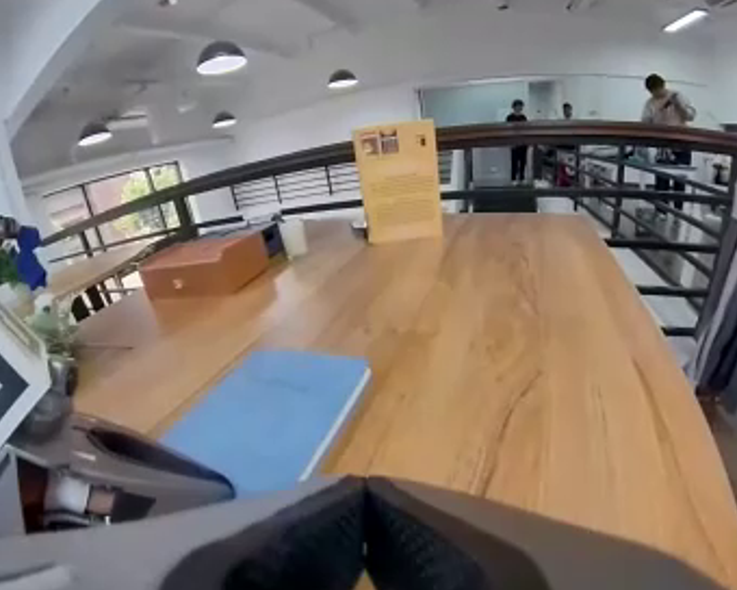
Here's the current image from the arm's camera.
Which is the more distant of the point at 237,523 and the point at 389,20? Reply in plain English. In terms of distance to the camera, between the point at 237,523 and the point at 389,20 the larger belongs to the point at 389,20.
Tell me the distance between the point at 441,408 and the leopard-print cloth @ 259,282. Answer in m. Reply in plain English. I don't see the leopard-print cloth anywhere in the frame.
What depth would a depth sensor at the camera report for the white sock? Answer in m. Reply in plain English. This photo doesn't show any white sock.
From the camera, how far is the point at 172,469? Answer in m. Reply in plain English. From the lens, the point at 172,469 is about 0.170 meters away.
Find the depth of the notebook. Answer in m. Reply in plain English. The range from the camera to the notebook is 0.275 meters.
